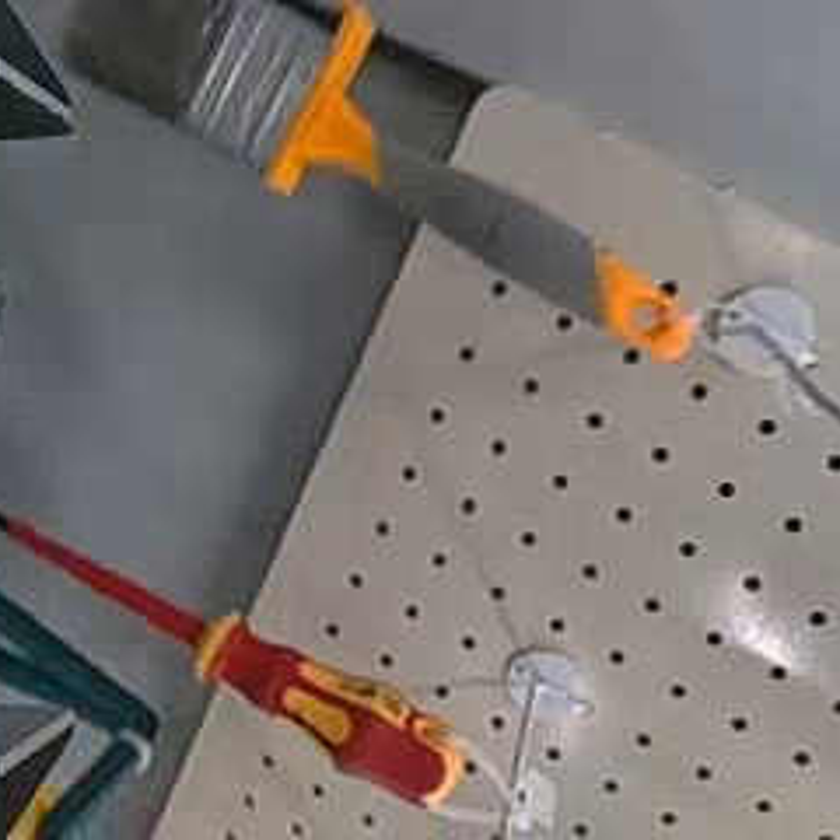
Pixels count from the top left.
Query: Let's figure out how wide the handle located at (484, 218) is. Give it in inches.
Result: 0.8 inches
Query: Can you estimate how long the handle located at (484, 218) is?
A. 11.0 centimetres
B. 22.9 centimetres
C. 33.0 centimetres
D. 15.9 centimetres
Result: A.
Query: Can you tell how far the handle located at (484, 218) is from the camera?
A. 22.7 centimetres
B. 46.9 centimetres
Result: A.
